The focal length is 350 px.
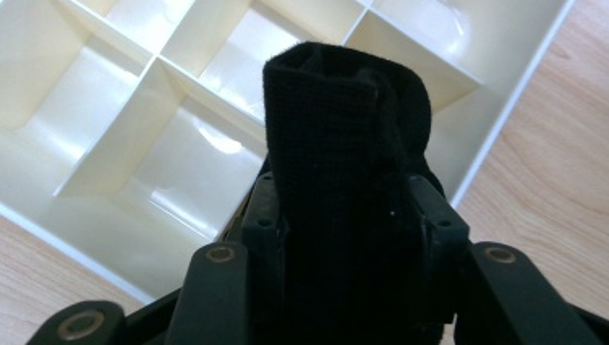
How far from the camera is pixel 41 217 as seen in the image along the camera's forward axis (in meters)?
0.104

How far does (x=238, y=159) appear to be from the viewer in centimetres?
18.0

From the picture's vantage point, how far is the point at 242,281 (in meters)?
0.062

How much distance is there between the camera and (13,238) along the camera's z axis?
0.171m

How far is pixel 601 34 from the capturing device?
0.672 ft

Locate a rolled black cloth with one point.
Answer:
(342, 159)

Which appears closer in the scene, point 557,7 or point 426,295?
point 426,295

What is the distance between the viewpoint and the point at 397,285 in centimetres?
8.0

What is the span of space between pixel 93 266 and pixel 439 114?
16.1 centimetres

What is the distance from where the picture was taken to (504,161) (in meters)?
0.193

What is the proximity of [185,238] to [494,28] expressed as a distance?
0.619ft

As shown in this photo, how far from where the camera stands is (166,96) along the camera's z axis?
0.160m

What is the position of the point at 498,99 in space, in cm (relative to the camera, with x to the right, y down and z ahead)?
(6.8, -2.6, 12.3)

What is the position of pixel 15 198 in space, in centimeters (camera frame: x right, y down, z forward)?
(-8.7, 0.8, 10.6)

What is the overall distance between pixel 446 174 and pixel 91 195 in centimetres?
14.2

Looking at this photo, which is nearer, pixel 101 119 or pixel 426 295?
pixel 426 295

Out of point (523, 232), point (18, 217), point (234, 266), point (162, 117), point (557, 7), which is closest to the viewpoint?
point (234, 266)

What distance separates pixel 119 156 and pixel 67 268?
0.224 feet
